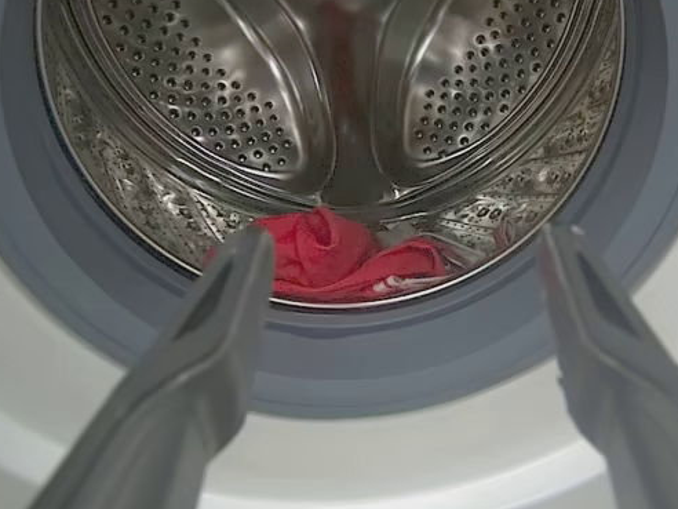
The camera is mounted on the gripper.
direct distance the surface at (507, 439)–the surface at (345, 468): 9.7cm
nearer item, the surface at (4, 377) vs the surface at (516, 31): The surface at (4, 377)
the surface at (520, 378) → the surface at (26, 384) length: 26.0cm
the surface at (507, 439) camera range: 40.2cm
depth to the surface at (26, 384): 37.6cm
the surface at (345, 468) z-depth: 41.3cm
